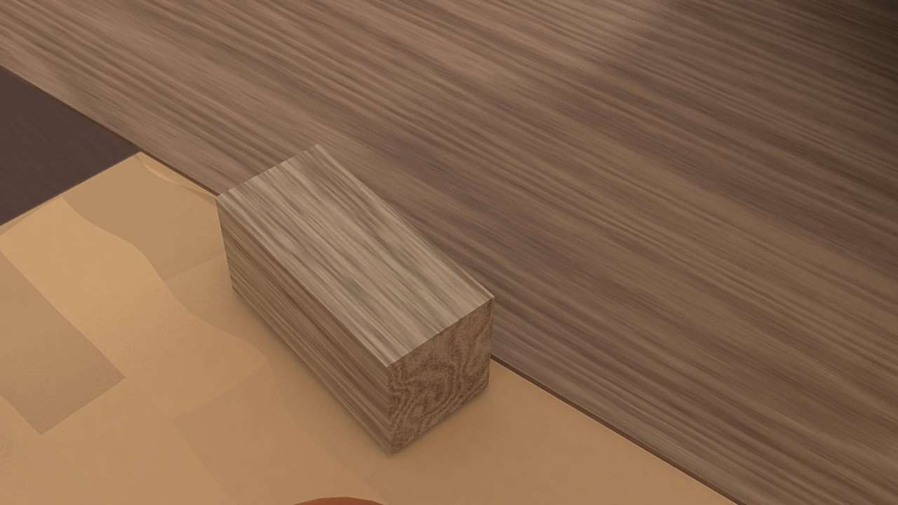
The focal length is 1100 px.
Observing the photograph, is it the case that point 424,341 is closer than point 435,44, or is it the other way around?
point 424,341

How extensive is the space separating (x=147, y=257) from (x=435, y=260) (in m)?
0.10

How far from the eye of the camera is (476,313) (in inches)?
10.58

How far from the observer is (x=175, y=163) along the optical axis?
356 millimetres

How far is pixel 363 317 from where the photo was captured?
0.869ft

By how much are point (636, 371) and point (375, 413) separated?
0.07 meters

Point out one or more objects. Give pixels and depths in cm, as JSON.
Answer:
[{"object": "block", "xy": [358, 294], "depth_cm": 27.0}]

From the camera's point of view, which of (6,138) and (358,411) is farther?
(6,138)

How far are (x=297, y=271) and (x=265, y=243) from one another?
0.043 ft

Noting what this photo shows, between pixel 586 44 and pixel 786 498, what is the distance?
190 millimetres

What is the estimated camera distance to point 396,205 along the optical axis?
0.34 meters

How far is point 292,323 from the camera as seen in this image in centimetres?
29.2

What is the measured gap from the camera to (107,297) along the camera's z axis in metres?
0.32

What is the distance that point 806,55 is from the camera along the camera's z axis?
40.0cm

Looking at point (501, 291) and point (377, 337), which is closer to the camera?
point (377, 337)

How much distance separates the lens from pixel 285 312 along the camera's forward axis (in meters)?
0.29

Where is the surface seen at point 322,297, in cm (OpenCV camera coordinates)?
(-3.1, 1.1, 26.9)

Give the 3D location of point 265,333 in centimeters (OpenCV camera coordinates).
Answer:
(-5.2, 2.3, 31.1)
